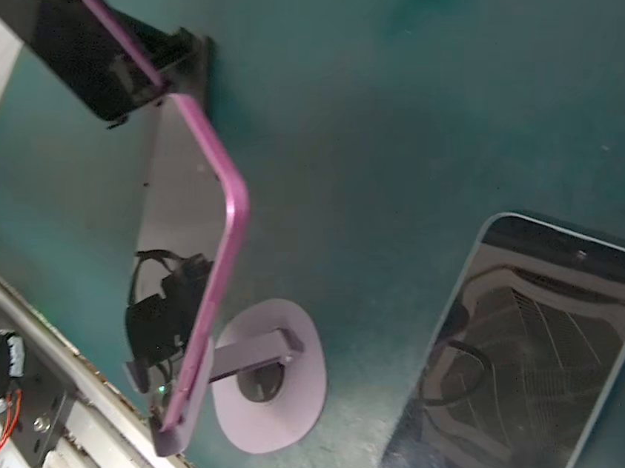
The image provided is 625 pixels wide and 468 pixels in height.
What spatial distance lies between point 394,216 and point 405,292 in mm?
41

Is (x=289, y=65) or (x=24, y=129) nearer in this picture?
(x=289, y=65)

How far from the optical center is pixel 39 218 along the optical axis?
488 millimetres

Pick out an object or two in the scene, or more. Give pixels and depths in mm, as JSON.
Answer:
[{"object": "flat phone", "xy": [518, 379], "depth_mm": 223}]

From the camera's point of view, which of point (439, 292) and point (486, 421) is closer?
point (486, 421)

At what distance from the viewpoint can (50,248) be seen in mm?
464

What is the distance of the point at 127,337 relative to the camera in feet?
0.870

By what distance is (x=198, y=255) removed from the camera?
0.185 m

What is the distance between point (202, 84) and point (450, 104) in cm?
20.1

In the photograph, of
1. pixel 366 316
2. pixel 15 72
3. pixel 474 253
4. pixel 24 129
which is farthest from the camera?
pixel 15 72

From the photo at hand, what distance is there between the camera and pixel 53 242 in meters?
0.464

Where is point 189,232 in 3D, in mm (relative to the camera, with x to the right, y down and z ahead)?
(-47, 0, 190)

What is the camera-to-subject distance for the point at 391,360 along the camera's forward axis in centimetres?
26.2

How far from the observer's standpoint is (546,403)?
8.47 inches

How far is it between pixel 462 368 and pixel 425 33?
7.16 inches

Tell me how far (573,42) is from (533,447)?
0.590 feet

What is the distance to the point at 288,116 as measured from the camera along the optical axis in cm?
34.5

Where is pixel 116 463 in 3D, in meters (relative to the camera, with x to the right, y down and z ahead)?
(-0.140, 0.155, 0.344)
